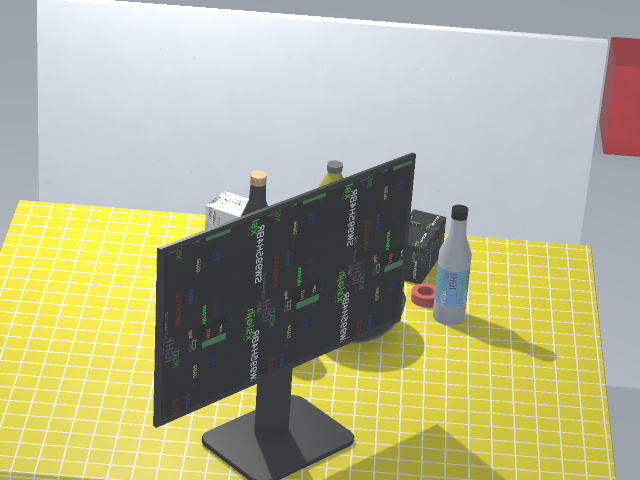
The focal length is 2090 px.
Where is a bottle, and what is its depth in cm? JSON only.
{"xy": [453, 271], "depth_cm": 379.4}
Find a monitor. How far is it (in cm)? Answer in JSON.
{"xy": [279, 312], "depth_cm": 336.1}
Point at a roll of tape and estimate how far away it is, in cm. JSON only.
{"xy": [421, 293], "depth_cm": 393.5}
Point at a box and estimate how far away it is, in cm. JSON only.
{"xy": [423, 244], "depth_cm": 394.0}
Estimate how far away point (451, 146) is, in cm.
435.9
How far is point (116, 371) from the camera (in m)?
3.659
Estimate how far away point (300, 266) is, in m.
3.347
